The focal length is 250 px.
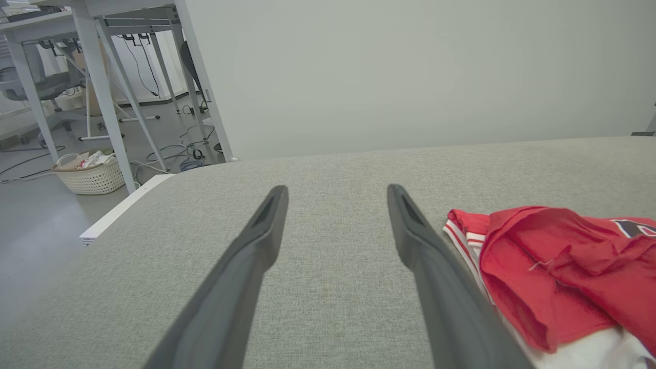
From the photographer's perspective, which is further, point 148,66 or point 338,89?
point 148,66

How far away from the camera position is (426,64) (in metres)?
0.593

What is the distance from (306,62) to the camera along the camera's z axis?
2.043 feet

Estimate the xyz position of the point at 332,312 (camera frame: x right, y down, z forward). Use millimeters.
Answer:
(5, 120, 216)

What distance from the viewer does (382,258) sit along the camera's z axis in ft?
0.836

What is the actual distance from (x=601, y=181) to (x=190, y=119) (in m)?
2.504

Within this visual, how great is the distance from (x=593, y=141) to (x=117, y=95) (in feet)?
10.668

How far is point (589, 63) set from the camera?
0.550 m

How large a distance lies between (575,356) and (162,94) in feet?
9.723

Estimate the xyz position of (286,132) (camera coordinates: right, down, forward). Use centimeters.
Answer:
(-12.1, -12.5, 73.6)

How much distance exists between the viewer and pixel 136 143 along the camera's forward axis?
1.848 m

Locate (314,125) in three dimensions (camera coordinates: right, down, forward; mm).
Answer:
(-36, -141, 712)

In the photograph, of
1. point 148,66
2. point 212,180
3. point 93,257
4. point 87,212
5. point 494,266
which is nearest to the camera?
point 494,266

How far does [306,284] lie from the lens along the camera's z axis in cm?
24.0

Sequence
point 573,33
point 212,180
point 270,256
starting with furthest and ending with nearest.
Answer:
1. point 573,33
2. point 212,180
3. point 270,256

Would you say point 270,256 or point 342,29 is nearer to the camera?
point 270,256

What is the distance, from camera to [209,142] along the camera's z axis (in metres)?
1.666

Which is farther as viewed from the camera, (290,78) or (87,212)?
(87,212)

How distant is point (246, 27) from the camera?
0.595 metres

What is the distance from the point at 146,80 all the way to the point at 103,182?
5.014ft

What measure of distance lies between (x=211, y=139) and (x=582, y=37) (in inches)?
72.32

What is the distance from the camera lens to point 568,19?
0.511 m

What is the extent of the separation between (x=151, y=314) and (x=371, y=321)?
206 millimetres
